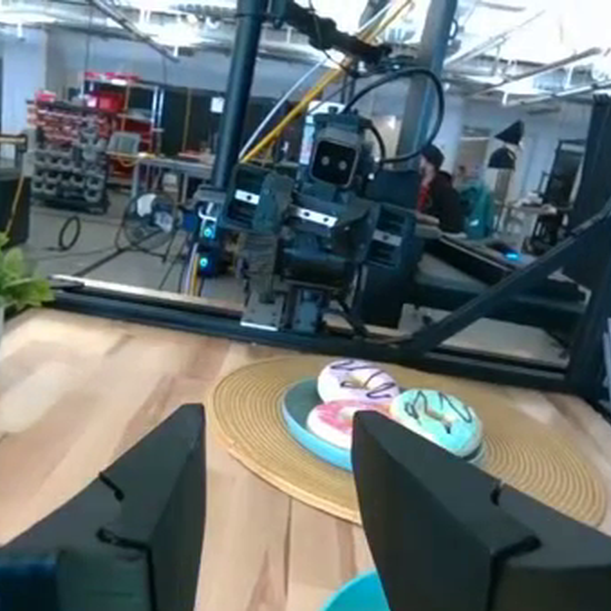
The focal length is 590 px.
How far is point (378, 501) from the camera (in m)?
0.093
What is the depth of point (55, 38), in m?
4.335
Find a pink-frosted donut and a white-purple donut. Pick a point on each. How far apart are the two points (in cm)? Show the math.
Pink-frosted donut: pixel (331, 416), depth ≈ 48.0 cm
White-purple donut: pixel (351, 380), depth ≈ 53.9 cm
Difference in the image plane ≈ 3.7 cm
Depth difference = 53.9 - 48.0 = 5.9 cm
Distance = √(difference in the image plane² + depth difference²) = √(3.7² + 5.9²) = 7.0 cm
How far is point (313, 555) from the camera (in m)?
0.352
